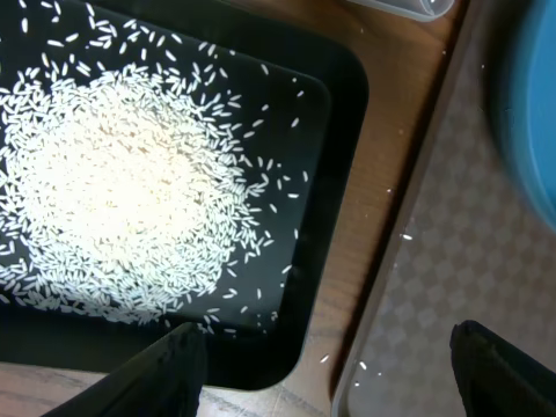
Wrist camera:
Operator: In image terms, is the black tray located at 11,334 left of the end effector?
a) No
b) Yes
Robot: b
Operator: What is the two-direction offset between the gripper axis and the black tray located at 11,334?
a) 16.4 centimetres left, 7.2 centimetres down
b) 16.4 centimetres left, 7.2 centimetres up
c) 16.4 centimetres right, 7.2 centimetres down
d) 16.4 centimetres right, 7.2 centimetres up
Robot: a
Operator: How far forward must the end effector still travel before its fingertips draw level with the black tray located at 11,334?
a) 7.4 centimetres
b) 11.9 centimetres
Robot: a
